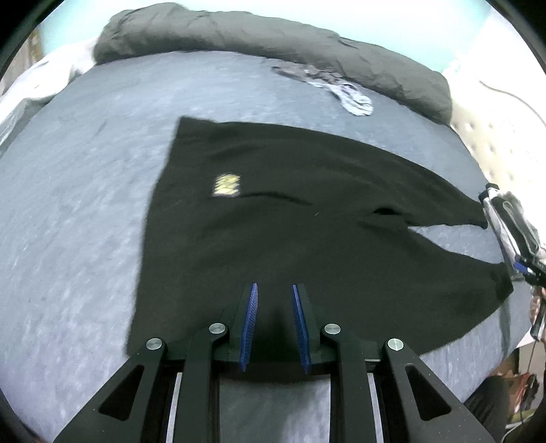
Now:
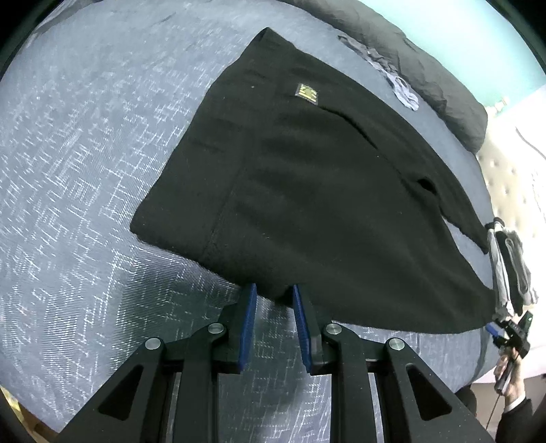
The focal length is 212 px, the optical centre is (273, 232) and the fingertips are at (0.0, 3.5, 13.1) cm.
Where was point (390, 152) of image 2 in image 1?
[331, 199]
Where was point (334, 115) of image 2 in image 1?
[257, 197]
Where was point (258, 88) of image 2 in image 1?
[182, 201]
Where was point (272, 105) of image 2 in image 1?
[196, 219]
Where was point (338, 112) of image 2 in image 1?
[261, 192]
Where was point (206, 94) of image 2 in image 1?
[145, 226]
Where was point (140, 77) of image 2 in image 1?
[94, 220]
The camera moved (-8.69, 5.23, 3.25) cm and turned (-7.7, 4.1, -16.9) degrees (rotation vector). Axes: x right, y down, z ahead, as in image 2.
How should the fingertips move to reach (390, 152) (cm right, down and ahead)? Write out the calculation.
Same point in image 1: (331, 199)
Lens distortion: too large to triangulate
Estimated depth ≈ 24.8 cm
Right of the camera ≈ 16.4 cm
Down from the camera ≈ -11.2 cm
Offset = (right, down, depth) − fingertips = (16.4, -11.2, 24.8) − (0.0, 3.5, 13.1) = (16.4, -14.7, 11.7) cm
Is that point where the fingertips would close? no
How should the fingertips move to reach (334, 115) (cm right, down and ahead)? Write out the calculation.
Same point in image 1: (257, 197)
Lens distortion: too large to triangulate
Estimated depth ≈ 20.4 cm
Right of the camera ≈ 6.8 cm
Down from the camera ≈ -13.3 cm
Offset = (right, down, depth) − fingertips = (6.8, -13.3, 20.4) − (0.0, 3.5, 13.1) = (6.8, -16.8, 7.3) cm
Is that point where the fingertips would close? no
